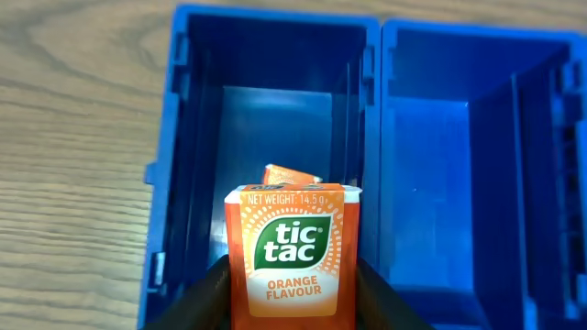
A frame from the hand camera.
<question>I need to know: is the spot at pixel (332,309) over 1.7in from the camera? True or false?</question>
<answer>true</answer>
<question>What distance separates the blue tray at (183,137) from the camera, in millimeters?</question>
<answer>approximately 144mm</answer>
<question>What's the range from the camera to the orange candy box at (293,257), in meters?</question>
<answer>approximately 0.077m</answer>
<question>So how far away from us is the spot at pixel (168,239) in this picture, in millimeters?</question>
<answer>approximately 131mm</answer>
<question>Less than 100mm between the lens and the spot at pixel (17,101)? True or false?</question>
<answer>false</answer>
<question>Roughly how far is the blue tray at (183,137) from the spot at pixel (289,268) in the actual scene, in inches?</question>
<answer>approximately 3.7in</answer>
